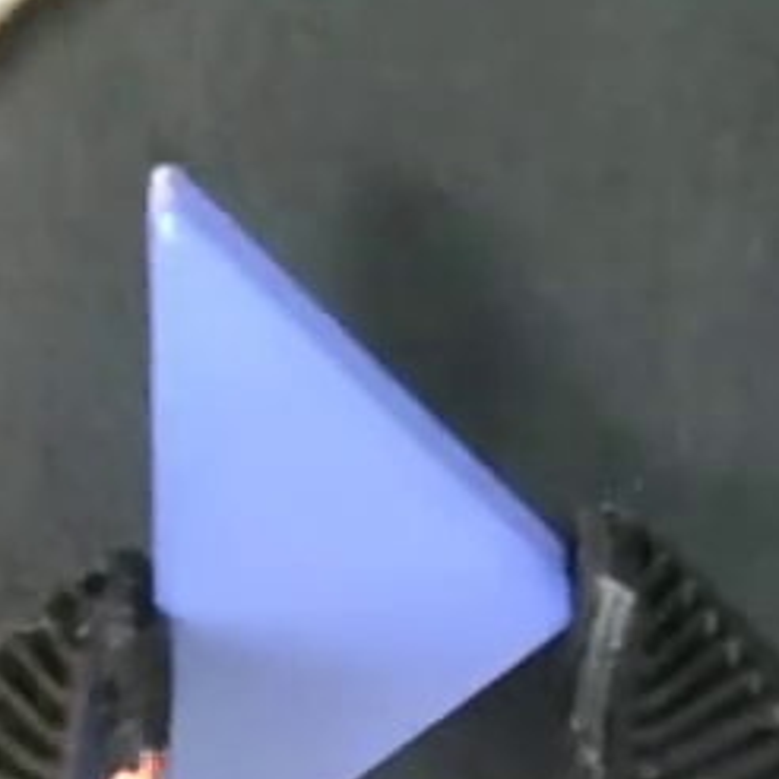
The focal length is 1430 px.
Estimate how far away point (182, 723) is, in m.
0.132
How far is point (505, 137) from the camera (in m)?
0.123
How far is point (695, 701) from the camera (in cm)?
10.6
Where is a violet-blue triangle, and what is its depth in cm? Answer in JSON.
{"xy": [302, 527], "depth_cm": 12.3}
